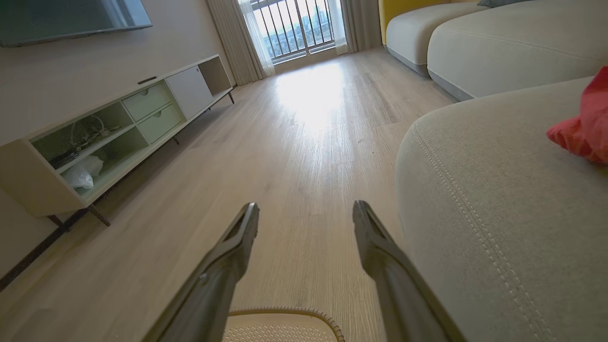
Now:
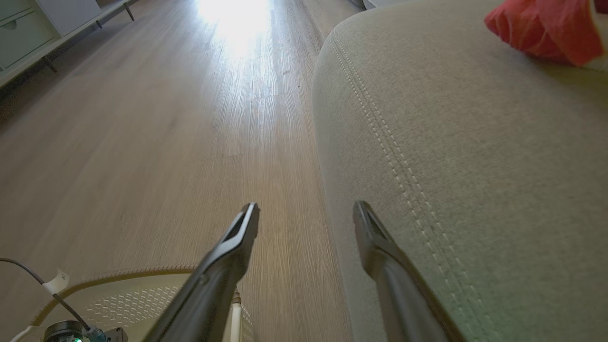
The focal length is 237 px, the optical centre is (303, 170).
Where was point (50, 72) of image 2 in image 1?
[175, 145]
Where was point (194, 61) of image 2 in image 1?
[282, 135]
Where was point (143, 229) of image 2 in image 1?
[249, 276]
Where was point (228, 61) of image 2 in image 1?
[310, 133]
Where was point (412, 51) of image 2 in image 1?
[488, 150]
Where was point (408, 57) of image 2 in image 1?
[486, 156]
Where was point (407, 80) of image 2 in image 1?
[487, 176]
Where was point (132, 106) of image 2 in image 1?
[236, 172]
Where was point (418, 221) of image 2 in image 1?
[506, 283]
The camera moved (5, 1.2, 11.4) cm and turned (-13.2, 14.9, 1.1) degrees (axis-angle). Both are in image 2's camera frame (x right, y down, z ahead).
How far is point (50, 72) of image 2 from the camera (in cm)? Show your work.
Same point in image 1: (175, 145)
Lens distortion: too large to triangulate
Estimated depth ≈ 138.6 cm
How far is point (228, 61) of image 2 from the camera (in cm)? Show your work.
Same point in image 1: (310, 133)
Lens distortion: small
Corrected for the turn = (310, 133) rotated by (13.2, -14.9, -1.1) degrees = (244, 72)
Parallax in x = 244 - 228 = 16 px
Pixels from centre = 244 - 303 = -59 px
Depth = (focal length * move right - pixels from centre * move ahead) / parallax = (237 * 5 - (-59) * 11.4) / 16 = (1185 - (-672.6)) / 16 = 1857.6 / 16 = 116.1 cm
